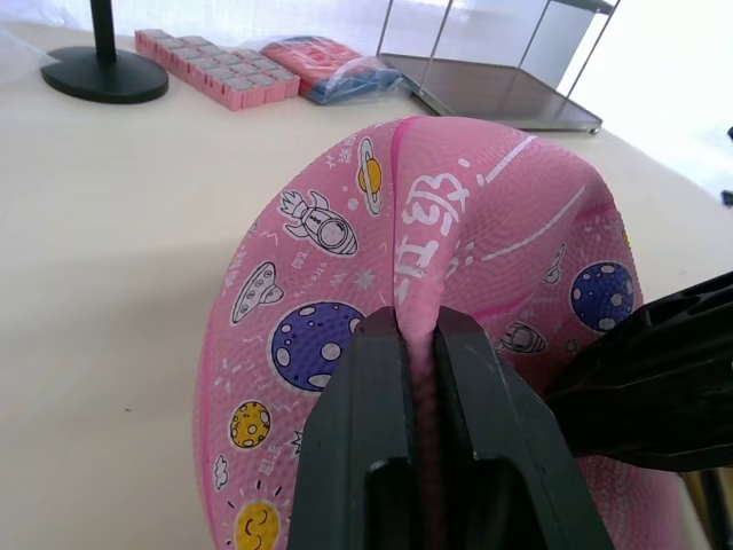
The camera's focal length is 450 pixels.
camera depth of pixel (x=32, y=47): 416mm.
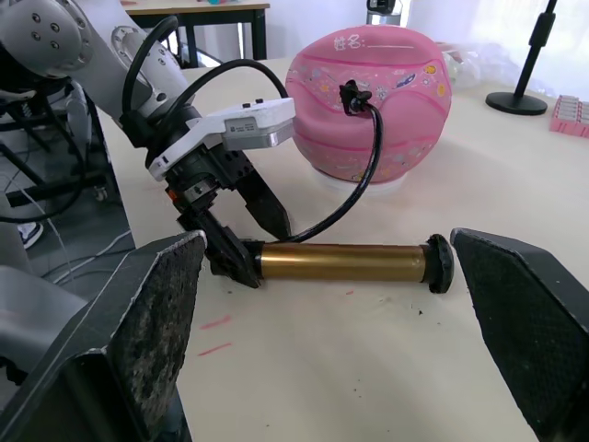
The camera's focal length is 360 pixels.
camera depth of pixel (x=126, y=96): 242mm.
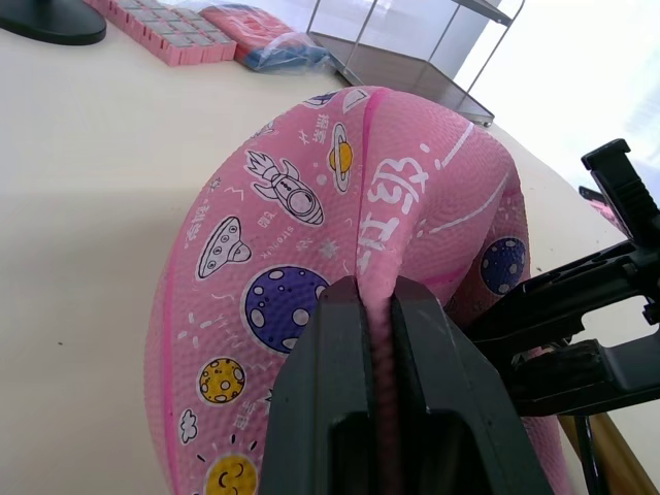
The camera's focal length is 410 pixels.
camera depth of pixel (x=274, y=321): 109mm.
